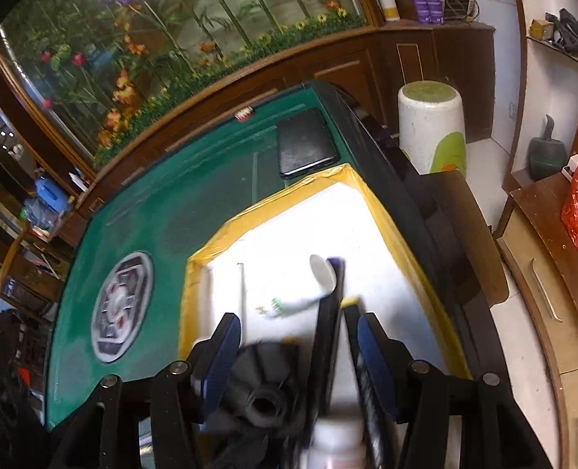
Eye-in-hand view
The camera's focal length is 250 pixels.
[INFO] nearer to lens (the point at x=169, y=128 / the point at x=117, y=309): the point at x=117, y=309
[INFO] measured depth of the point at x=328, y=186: 0.210 m
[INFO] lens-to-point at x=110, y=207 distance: 0.611 m
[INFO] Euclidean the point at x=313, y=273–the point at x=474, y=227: 0.472 m
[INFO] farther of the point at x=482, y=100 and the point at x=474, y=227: the point at x=482, y=100
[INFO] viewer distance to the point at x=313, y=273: 0.172 m
